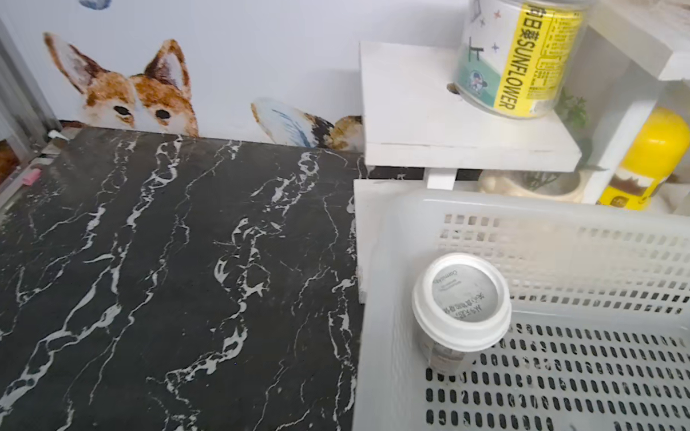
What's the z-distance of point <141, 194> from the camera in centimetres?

Its depth is about 45.9 cm.

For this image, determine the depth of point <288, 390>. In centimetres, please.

30.3 cm from the camera.

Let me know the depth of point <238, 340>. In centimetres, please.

It's 33.4 cm away.

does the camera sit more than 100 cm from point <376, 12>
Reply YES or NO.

NO

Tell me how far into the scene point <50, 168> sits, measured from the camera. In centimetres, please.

Roughly 48.6 cm from the viewpoint.

